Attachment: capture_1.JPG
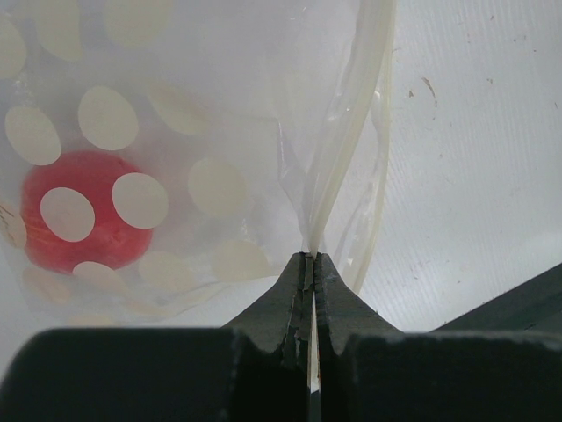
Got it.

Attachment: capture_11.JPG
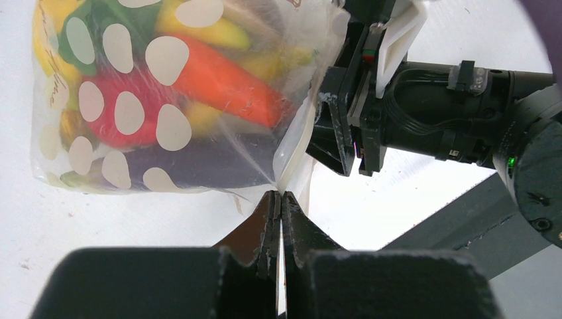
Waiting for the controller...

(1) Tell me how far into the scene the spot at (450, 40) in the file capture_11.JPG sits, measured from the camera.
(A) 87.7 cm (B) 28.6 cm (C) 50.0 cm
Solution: (B)
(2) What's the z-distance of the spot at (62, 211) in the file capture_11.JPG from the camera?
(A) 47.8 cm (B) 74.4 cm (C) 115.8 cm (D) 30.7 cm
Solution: (D)
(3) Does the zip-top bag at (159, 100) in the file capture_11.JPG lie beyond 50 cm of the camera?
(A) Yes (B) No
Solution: (B)
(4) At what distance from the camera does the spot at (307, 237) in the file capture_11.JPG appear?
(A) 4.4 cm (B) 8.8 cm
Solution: (B)
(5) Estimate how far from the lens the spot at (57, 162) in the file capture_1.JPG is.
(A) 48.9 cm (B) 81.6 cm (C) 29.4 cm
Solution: (C)
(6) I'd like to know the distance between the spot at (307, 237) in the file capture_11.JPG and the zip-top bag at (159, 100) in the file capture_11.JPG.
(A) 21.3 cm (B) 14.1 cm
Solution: (A)
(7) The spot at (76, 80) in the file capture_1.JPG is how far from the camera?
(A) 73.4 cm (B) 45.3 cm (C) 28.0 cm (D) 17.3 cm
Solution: (C)
